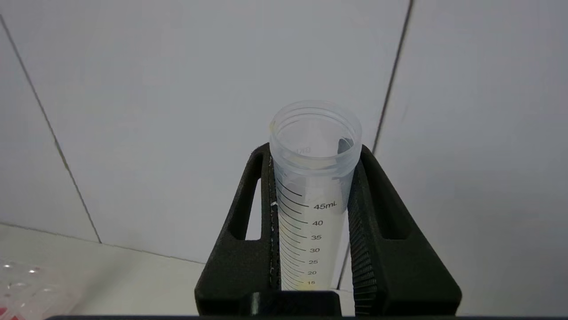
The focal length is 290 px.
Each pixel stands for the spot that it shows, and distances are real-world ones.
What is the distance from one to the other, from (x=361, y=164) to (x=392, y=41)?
0.147 m

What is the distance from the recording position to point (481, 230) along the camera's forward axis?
1.088ft

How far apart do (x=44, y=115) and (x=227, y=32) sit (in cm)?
27.4

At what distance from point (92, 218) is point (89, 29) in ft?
0.987

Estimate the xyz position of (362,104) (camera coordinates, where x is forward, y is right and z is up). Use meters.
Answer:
(0.279, 0.074, 0.057)

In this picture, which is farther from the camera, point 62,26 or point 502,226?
point 502,226

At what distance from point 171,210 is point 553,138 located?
445mm

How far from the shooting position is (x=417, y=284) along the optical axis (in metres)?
0.096

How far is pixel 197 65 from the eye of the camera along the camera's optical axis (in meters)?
0.291

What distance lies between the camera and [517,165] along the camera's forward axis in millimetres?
283

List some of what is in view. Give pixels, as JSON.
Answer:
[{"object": "clear graduated test tube", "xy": [313, 200]}]

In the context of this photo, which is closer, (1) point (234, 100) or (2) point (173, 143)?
(1) point (234, 100)

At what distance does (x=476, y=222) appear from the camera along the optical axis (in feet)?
1.072

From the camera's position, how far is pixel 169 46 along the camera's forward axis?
285 mm

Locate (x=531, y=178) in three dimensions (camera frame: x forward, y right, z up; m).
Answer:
(0.288, 0.247, -0.014)

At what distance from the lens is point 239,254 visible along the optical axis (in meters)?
0.110

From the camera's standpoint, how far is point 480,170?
29.3cm
